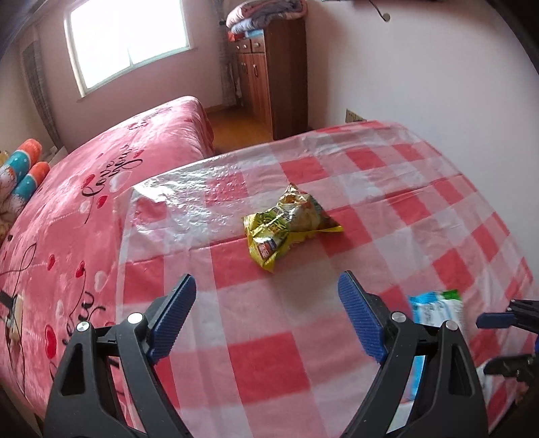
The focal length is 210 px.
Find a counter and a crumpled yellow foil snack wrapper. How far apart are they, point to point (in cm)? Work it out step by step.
Counter: at (337, 353), depth ≈ 13.6 cm
Crumpled yellow foil snack wrapper: at (286, 225), depth ≈ 18.8 cm
Difference in the image plane ≈ 11.1 cm
Depth difference = 18.8 − 13.6 = 5.2 cm
Total distance = √(difference in the image plane² + depth difference²) = √(11.1² + 5.2²) = 12.3 cm
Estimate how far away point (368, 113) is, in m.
0.864
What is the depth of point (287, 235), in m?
0.188
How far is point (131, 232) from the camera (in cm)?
23.6
